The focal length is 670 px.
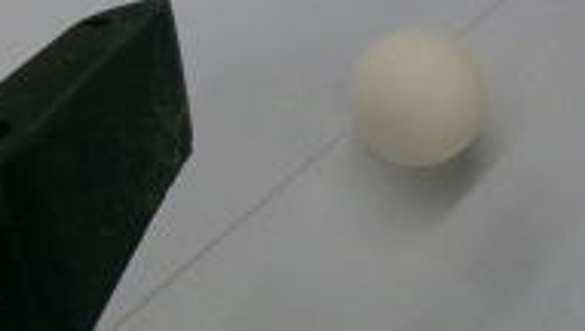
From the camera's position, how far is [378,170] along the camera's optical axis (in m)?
0.204

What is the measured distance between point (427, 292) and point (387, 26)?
0.315 feet

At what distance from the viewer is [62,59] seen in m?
0.084

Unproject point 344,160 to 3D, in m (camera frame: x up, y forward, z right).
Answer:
(0.002, 0.207, 0.017)

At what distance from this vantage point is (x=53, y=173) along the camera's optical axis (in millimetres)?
74

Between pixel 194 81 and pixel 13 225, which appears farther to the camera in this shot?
pixel 194 81

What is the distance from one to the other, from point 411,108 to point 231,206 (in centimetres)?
6.3

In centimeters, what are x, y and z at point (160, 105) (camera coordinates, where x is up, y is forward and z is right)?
(0.8, 9.5, -1.7)

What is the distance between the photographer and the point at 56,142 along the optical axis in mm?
75

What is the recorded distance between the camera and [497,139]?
203 millimetres

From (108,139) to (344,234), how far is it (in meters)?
0.120

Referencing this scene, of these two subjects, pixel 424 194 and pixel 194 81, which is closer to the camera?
pixel 424 194

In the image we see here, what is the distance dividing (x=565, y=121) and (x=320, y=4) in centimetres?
9.6

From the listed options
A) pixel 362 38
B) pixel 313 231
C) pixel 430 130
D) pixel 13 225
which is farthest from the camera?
pixel 362 38

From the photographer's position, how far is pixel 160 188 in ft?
0.317

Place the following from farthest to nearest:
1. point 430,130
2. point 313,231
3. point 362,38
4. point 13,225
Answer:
point 362,38, point 313,231, point 430,130, point 13,225

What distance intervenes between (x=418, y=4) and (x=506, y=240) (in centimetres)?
9.4

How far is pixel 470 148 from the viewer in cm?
20.3

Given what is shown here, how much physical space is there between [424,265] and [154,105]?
4.51 inches

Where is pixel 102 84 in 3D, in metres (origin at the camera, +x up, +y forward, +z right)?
(0.010, 0.082, -0.021)

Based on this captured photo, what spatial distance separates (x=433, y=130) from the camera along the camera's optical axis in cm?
17.7

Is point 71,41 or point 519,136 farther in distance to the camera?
point 519,136

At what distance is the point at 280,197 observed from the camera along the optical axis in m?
0.204
